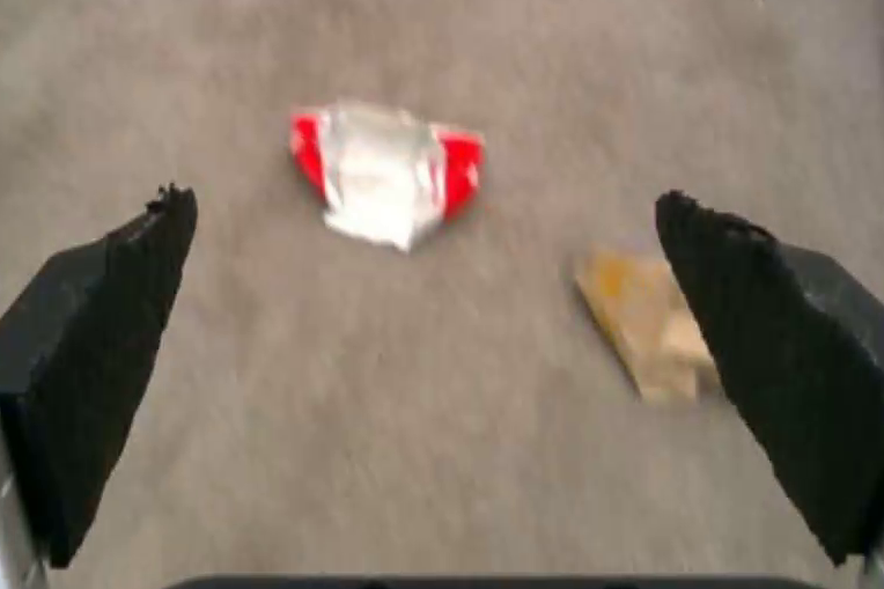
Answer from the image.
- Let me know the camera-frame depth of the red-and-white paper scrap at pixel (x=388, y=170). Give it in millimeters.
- 427mm
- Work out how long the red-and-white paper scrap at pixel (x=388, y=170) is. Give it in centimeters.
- 14.3cm
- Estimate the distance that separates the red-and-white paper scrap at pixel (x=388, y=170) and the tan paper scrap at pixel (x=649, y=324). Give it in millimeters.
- 199mm
